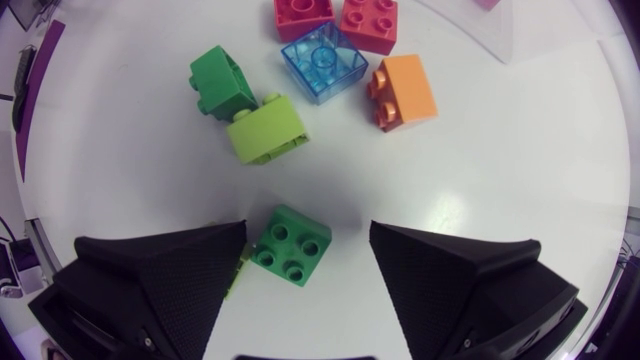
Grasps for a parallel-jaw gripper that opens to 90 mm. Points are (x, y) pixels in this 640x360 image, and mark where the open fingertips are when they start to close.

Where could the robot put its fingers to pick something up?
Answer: [[227, 165], [325, 104]]

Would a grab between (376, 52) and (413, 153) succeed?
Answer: Yes

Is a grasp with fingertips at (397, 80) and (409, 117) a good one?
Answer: No

